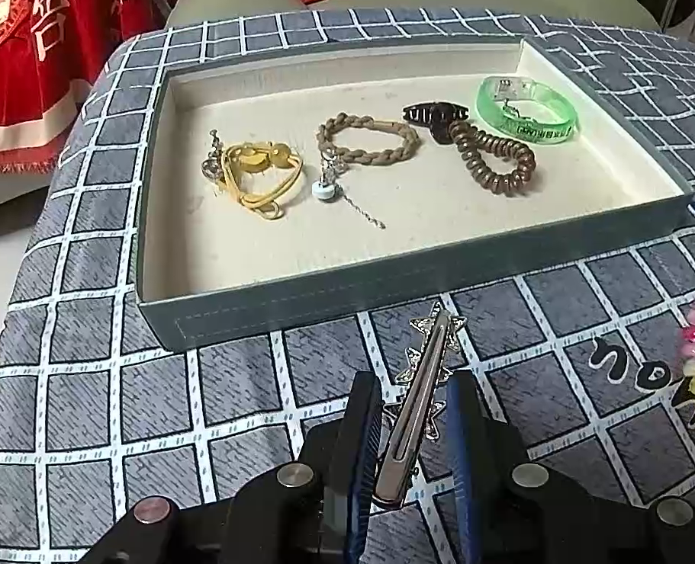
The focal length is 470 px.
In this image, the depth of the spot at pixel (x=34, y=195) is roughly 108 centimetres.
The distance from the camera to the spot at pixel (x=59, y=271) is 22 centimetres.
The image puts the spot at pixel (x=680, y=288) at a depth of 21 centimetres.
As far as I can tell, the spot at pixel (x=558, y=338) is 20 centimetres from the camera.
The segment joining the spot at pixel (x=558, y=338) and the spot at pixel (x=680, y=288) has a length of 9 centimetres.
